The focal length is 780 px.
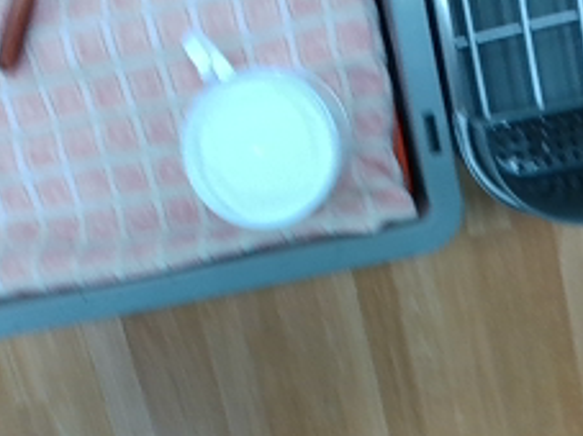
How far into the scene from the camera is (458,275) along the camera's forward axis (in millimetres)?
514

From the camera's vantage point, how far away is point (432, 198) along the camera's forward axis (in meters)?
0.384

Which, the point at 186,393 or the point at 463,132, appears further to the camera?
the point at 186,393

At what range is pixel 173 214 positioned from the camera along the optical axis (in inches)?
16.49

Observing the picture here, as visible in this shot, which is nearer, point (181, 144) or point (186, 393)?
point (181, 144)

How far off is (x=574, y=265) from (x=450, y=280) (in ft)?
0.262

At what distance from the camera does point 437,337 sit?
52.5cm

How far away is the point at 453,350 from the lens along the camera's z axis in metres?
0.526

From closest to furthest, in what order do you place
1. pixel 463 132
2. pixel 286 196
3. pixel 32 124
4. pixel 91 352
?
pixel 286 196 < pixel 463 132 < pixel 32 124 < pixel 91 352

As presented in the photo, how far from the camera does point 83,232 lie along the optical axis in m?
0.426

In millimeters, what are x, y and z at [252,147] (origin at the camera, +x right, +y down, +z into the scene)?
(-16, -30, 334)

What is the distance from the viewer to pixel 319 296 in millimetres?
525

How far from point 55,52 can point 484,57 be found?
0.233m

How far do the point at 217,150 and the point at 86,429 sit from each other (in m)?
0.309

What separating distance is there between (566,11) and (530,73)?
41 millimetres

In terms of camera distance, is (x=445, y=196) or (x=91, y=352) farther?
(x=91, y=352)

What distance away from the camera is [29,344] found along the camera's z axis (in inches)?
21.59

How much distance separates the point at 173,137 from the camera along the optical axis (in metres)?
0.409

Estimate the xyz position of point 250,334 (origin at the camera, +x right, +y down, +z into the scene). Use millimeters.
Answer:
(-28, 80, 534)

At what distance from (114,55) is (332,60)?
0.110 meters

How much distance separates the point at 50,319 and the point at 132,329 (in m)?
0.128

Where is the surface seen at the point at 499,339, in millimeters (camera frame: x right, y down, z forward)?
(139, 82, 522)

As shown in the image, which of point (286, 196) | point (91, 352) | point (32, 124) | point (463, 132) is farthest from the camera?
point (91, 352)
